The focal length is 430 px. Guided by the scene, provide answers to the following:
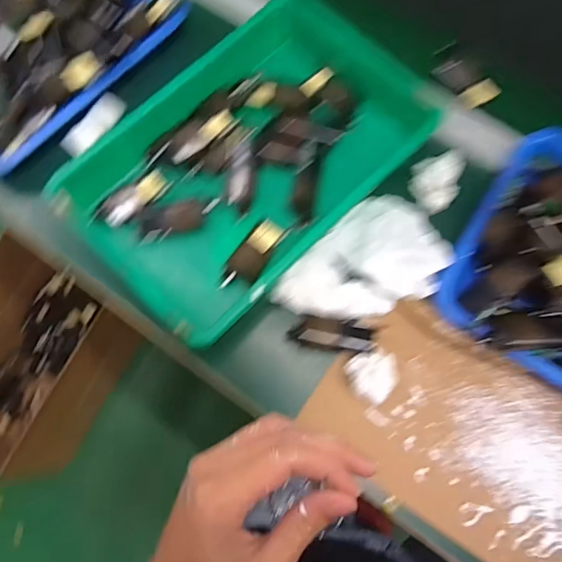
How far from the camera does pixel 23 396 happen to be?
111.2 cm

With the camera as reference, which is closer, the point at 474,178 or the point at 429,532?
the point at 429,532

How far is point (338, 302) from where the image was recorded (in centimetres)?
46.3

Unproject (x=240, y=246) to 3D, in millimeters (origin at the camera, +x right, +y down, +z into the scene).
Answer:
(-46, -38, 480)

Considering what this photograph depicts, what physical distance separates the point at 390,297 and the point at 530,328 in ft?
0.452

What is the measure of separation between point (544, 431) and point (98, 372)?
98.6 cm

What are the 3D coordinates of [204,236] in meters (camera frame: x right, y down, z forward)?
(-0.087, -0.050, 0.484)

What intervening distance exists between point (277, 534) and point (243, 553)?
1.9cm

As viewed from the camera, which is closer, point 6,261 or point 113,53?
point 113,53

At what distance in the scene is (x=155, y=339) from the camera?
1.515 ft

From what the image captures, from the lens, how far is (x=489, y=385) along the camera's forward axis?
0.450 metres

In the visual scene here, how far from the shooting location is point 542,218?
0.454m

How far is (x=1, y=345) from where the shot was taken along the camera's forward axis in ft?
3.614

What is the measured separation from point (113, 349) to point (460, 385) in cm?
92.3

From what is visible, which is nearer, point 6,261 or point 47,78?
point 47,78

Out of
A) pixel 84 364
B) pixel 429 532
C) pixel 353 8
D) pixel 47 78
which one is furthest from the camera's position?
pixel 353 8

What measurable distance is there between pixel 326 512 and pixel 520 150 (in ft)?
1.555

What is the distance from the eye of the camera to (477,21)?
1150 millimetres

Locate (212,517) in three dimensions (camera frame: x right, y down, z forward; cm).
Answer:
(-3.2, 11.1, 19.1)

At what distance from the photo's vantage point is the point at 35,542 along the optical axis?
1.042 meters

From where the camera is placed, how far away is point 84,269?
0.463 m

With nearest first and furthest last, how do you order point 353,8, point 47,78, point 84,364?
point 47,78, point 84,364, point 353,8

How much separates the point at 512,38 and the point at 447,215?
0.844 meters
